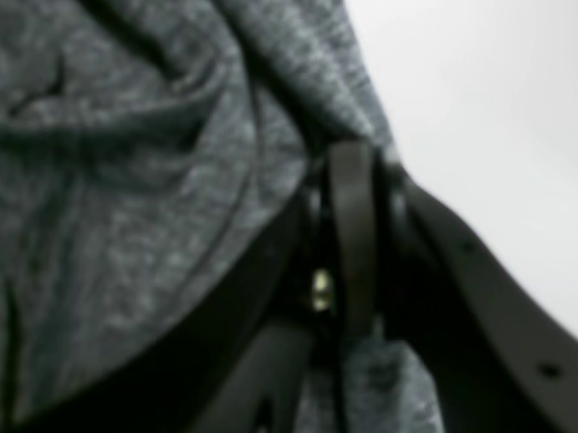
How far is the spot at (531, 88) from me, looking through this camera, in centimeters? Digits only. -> 13.3
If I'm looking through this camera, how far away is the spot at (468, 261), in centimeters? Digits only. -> 7.5
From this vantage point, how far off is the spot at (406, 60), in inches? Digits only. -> 5.2
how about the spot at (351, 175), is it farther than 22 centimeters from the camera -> No.
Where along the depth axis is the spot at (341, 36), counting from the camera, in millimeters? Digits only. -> 122
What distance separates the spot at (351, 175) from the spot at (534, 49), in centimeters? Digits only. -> 8.2
